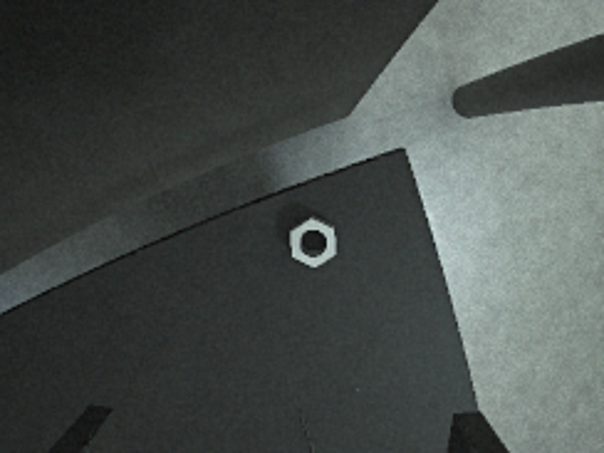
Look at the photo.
Looking at this photo, is the nut seen at (313, 256) farther from the camera than the spot at (478, 318)? no
How far away from the viewer does the spot at (107, 221) sit? Answer in a sentence. I'd estimate 45.3 inches.
Now determine: the spot at (107, 389) or the spot at (573, 23), which is farther from the camera? Tell me briefly. The spot at (573, 23).
What distance is the spot at (352, 120) from the camera at? Tell me briefly. 41.9 inches from the camera.
How far does the spot at (58, 377) lie from the point of view of this shot? Tell me briefly. Approximately 17.5 inches.
i need the depth for the spot at (278, 320)
Tell me briefly. About 16.3 inches from the camera.
Measure the straight-line distance from the spot at (107, 221) to the spot at (107, 389). Tell me briefly. 31.8 inches or so.
